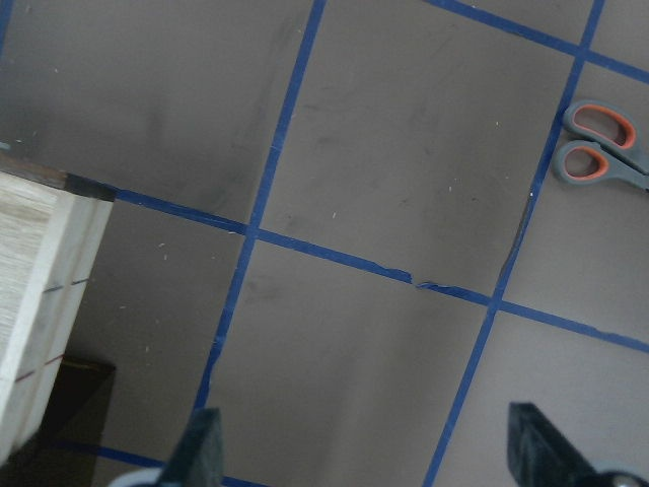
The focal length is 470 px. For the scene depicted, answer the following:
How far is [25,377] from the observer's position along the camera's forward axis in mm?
272

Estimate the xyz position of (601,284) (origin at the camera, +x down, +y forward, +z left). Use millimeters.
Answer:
(38, 453, -266)

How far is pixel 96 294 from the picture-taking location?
16.49 inches

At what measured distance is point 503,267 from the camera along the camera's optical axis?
0.443 m

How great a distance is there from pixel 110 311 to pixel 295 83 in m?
0.261

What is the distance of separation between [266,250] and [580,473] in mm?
338

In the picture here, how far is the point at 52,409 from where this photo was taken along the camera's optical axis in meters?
0.343

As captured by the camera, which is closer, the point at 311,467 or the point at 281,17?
the point at 281,17

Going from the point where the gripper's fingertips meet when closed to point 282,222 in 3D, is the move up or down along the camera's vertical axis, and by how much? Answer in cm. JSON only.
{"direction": "up", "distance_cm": 7.8}

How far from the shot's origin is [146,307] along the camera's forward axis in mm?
424

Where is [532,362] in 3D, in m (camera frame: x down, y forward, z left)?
(0.114, 0.459, -0.202)

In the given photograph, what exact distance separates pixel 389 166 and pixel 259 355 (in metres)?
0.210

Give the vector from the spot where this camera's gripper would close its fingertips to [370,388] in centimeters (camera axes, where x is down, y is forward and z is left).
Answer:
(7.8, 29.0, -3.1)

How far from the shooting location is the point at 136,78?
1.299 feet

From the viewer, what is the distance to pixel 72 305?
30.4 cm

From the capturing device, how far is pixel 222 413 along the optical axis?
1.451ft

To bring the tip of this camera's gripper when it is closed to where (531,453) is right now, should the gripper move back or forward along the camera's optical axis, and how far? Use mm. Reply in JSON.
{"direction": "back", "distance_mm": 32}

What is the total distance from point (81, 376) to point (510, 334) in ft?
1.284

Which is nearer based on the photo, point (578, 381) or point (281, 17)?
point (281, 17)

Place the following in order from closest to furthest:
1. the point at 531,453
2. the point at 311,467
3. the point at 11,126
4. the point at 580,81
the point at 531,453 → the point at 11,126 → the point at 580,81 → the point at 311,467

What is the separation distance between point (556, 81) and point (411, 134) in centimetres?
14.0

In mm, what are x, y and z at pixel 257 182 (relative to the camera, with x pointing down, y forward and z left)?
(-56, 415, 60)

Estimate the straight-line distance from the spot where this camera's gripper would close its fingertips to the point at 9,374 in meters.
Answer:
0.211

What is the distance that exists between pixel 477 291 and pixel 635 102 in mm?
225

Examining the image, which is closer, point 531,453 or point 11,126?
point 531,453

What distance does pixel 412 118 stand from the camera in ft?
1.369

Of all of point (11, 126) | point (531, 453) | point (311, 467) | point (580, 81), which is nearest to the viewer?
point (531, 453)
